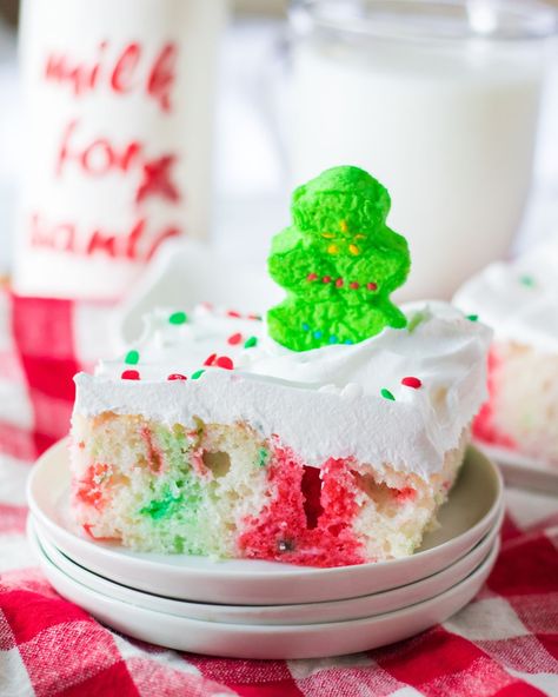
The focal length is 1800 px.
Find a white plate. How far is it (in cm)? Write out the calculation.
Pixel: (267, 575)
Opposite edges: (59, 546), (483, 536)
Apparent size = √((483 − 59)² + (546 − 536)²) = 424 px
Actual size ≈ 12.6 cm
Depth = focal length × actual size ÷ apparent size = 1800 × 12.6 ÷ 424 = 53.5 cm
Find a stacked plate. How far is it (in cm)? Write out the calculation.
Pixel: (268, 586)
Opposite edges: (50, 579), (484, 579)
Apparent size = 484 − 50 = 434 px
Actual size ≈ 12.9 cm
Depth = focal length × actual size ÷ apparent size = 1800 × 12.9 ÷ 434 = 53.5 cm
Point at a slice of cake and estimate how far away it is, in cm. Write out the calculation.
Pixel: (287, 407)
Opposite edges: (86, 528), (453, 309)
Apparent size = √((453 − 86)² + (528 − 309)²) = 427 px
Actual size ≈ 13.2 cm
Depth = focal length × actual size ÷ apparent size = 1800 × 13.2 ÷ 427 = 55.6 cm
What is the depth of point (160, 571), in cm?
52.4
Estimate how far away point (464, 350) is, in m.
0.578
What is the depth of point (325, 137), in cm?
80.8
